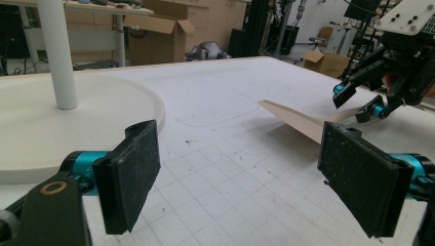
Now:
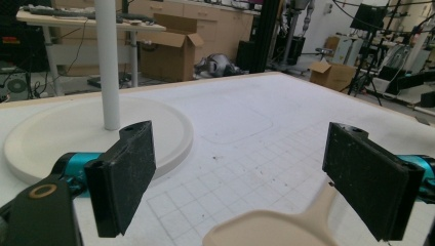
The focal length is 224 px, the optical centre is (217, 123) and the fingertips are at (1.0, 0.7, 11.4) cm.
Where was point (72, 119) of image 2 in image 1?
[18, 96]
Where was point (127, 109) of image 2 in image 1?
[93, 88]
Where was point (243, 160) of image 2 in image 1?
[221, 144]
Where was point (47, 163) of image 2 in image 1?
out of view
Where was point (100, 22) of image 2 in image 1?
out of view
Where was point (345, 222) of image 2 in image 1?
[335, 216]
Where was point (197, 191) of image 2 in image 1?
[161, 179]
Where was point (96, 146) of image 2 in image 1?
[47, 125]
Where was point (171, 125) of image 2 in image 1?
[141, 105]
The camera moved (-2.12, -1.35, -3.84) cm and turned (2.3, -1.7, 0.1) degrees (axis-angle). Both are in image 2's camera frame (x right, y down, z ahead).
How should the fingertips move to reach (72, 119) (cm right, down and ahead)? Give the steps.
In image 1: (18, 96)
Lens distortion: small
With the camera's turn undone = (18, 96) rotated by (-2.3, 1.7, -0.1) degrees = (30, 106)
Shift in x = 30 - 72 = -42 px
Pixels from centre = 30 - 217 = -187 px
Depth = (focal length * move right - pixels from centre * move ahead) / shift = (224 * (-2.12) - (-187) * (-3.84)) / (-42) = (-474.88 - 718.08) / (-42) = -1192.96 / (-42) = 28.4 cm
Right of the camera: about -18.7 cm
Down from the camera: about -0.5 cm
From the fingertips = (right, down, depth) - fingertips = (-18.7, -0.5, 28.4) - (1.0, 0.7, 11.4) = (-19.7, -1.2, 17.0) cm
Between the fingers? no
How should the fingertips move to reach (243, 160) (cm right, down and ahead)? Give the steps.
In image 1: (221, 144)
Lens distortion: small
With the camera's turn undone = (221, 144) rotated by (-2.3, 1.7, -0.1) degrees = (228, 153)
Shift in x = 228 - 243 = -15 px
Pixels from centre = 228 - 217 = 11 px
Depth = (focal length * move right - pixels from centre * move ahead) / shift = (224 * (-2.12) - 11 * (-3.84)) / (-15) = (-474.88 - (-42.24)) / (-15) = -432.64 / (-15) = 28.8 cm
Right of the camera = (x - centre x) * depth / focal length = (243 - 217) * 28.8 / 224 = 3.3 cm
Down from the camera = (y - centre y) * depth / focal length = (160 - 123) * 28.8 / 224 = 4.8 cm
From the fingertips = (right, down, depth) - fingertips = (3.3, 4.8, 28.8) - (1.0, 0.7, 11.4) = (2.3, 4.1, 17.4) cm
Between the fingers? no
